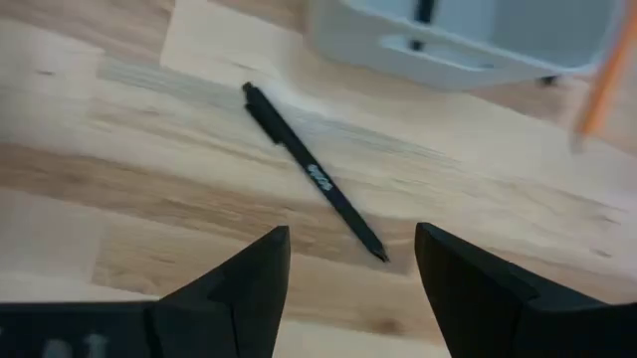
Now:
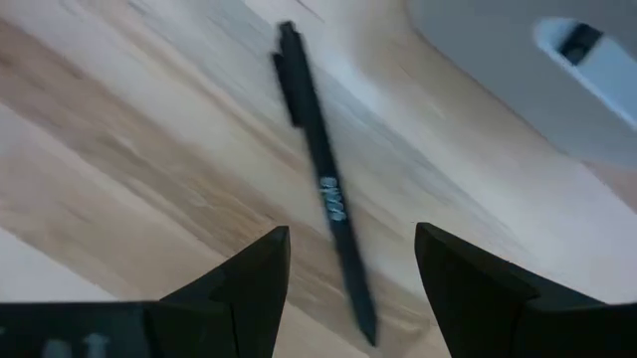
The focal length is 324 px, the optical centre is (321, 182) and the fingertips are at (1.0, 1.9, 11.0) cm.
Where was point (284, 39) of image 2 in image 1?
[249, 94]
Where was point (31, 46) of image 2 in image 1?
[94, 163]
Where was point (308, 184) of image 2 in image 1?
[302, 176]
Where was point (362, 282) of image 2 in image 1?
[365, 226]
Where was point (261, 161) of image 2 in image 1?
[266, 175]
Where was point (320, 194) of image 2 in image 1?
[310, 177]
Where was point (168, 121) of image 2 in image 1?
[199, 174]
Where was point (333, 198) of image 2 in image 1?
[319, 176]
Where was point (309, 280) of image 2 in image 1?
[324, 238]
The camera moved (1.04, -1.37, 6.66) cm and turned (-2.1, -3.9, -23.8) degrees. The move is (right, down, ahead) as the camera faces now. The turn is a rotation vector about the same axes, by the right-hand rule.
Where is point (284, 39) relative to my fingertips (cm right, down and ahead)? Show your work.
Same point in image 1: (249, 94)
Lens distortion: small
Corrected for the turn = (249, 94) rotated by (2.1, 3.9, 23.8) degrees = (314, 65)
Shift in x = 314 − 284 = 30 px
Pixels from centre = 314 − 321 = -7 px
Depth = (focal length × move right − pixels from centre × move ahead) / shift = (324 × 1.04 − (-7) × 6.66) / 30 = (336.96 − (-46.62)) / 30 = 383.58 / 30 = 12.8 cm
Right of the camera = (x − centre x) × depth / focal length = (284 − 321) × 12.8 / 324 = -1.5 cm
Down from the camera = (y − centre y) × depth / focal length = (39 − 182) × 12.8 / 324 = -5.6 cm
From the fingertips = (right, down, depth) − fingertips = (-1.5, -5.6, 12.8) − (1.0, 1.9, 11.0) = (-2.5, -7.5, 1.8) cm
Would the fingertips close on that exact spot? no
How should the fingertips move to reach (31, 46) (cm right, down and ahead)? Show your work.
Same point in image 1: (94, 163)
Lens distortion: small
Corrected for the turn = (94, 163) rotated by (2.1, 3.9, 23.8) degrees = (151, 70)
Shift in x = 151 − 31 = 120 px
Pixels from centre = 151 − 321 = -170 px
Depth = (focal length × move right − pixels from centre × move ahead) / shift = (324 × 1.04 − (-170) × 6.66) / 120 = (336.96 − (-1132.2)) / 120 = 1469.16 / 120 = 12.2 cm
Right of the camera ≈ -11.1 cm
Down from the camera ≈ -5.2 cm
From the fingertips = (right, down, depth) − fingertips = (-11.1, -5.2, 12.2) − (1.0, 1.9, 11.0) = (-12.1, -7.1, 1.2) cm
Would the fingertips close on that exact spot? no
